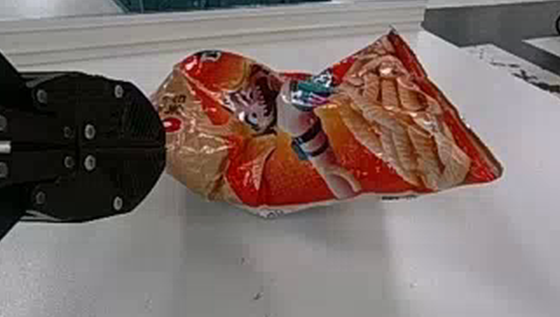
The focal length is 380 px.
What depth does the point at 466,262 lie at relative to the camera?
22.2cm

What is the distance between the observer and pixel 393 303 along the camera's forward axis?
0.20 meters

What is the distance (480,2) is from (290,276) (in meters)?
4.28

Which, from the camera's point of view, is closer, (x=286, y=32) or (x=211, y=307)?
(x=211, y=307)

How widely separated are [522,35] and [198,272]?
3508mm

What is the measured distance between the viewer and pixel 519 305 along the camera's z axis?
0.662ft

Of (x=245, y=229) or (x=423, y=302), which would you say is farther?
(x=245, y=229)

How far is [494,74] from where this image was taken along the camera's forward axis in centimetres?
43.5

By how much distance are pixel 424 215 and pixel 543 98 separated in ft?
0.83

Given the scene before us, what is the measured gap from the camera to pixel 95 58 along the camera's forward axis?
40.2 cm

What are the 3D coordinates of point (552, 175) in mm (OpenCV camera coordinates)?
(213, 13, 293)

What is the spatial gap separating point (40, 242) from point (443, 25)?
334.9 centimetres

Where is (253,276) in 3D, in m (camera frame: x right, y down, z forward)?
(-0.014, 0.063, 0.206)

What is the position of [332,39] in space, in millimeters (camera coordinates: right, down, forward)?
(68, -156, 488)

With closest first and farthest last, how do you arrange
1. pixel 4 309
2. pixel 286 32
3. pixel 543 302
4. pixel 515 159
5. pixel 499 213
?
pixel 4 309
pixel 543 302
pixel 499 213
pixel 515 159
pixel 286 32

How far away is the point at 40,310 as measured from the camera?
7.23 inches

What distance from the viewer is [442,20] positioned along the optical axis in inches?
122.80

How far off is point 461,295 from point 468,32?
3.22 metres

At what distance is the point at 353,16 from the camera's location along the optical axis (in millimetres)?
499

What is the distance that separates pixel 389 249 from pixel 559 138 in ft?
0.74

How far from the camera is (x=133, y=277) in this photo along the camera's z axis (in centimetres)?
20.1

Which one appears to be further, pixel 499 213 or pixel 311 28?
pixel 311 28

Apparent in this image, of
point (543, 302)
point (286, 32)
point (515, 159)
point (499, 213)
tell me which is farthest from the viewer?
point (286, 32)
